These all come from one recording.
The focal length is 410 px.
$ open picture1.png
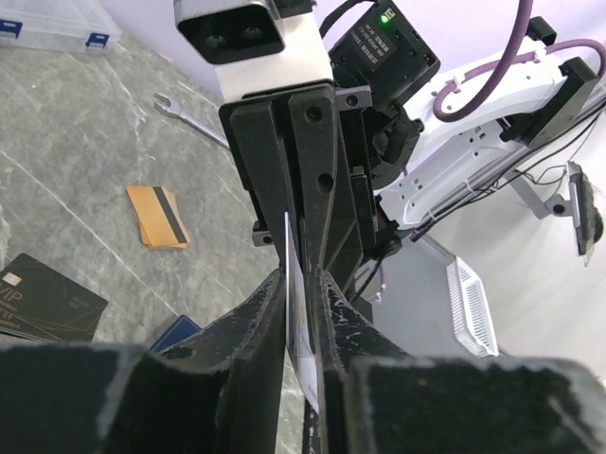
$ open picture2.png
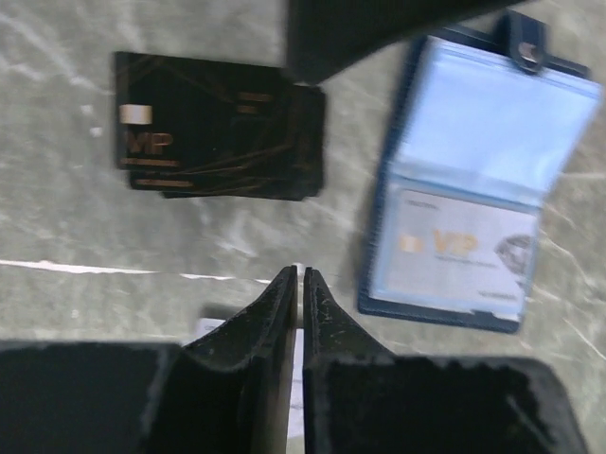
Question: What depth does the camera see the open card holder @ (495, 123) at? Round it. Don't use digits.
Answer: Eight inches

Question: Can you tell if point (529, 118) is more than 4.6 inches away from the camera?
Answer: Yep

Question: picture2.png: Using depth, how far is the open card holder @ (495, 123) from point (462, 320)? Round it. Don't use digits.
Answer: Four inches

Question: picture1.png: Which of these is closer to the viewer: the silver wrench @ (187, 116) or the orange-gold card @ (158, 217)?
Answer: The orange-gold card

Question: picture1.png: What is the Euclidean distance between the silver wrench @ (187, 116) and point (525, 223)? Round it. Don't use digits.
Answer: Forty-two inches

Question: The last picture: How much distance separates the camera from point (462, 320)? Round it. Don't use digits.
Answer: Nine inches

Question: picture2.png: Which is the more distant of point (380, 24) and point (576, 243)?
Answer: Point (576, 243)

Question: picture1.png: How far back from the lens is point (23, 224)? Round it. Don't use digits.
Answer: Fifteen inches

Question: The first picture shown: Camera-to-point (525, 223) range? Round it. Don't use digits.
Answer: Forty-nine inches

